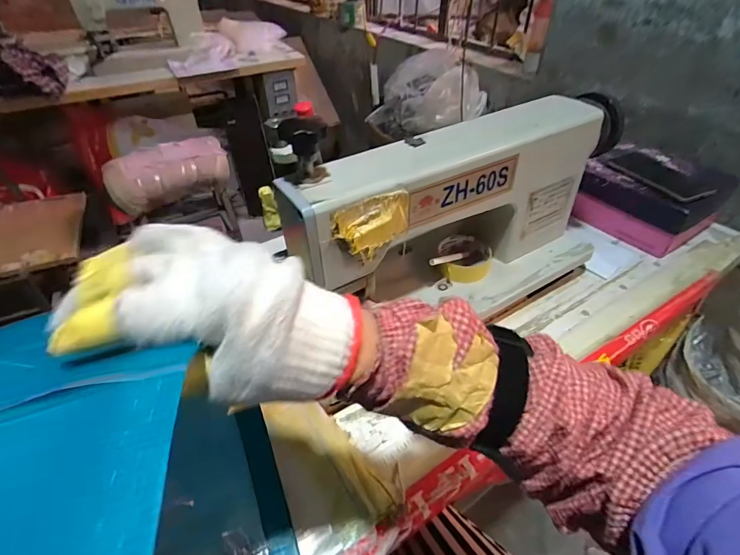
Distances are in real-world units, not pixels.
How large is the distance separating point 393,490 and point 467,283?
0.952ft

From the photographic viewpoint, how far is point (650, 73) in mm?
1035

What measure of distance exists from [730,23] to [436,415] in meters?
1.188

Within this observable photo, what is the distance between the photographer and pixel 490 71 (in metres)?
1.476

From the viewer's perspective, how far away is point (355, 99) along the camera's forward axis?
2277mm

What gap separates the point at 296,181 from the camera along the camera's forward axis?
15.93 inches

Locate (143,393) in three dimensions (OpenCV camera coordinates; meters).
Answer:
(-0.079, 0.041, 0.136)

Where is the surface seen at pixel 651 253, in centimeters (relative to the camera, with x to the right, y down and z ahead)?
(51.2, -4.3, 71.0)

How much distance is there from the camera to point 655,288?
0.678 m

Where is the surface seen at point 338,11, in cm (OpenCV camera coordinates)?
(-17.5, -145.0, 213.0)

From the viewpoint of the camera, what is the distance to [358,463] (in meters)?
0.419

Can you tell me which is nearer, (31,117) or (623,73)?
(623,73)

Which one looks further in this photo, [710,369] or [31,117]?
[31,117]

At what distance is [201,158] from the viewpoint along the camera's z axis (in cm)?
152.7

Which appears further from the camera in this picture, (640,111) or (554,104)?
(640,111)

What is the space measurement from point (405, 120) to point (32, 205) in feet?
5.453

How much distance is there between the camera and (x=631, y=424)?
8.86 inches

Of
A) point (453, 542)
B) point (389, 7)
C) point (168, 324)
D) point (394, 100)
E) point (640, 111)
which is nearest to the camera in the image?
point (168, 324)

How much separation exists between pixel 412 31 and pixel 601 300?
5.558 feet

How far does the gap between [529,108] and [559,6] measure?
942 mm

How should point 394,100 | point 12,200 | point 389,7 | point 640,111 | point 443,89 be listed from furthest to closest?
point 389,7 > point 12,200 > point 394,100 > point 443,89 > point 640,111

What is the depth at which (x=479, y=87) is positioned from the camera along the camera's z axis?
1.482 metres

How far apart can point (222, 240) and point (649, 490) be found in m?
0.271
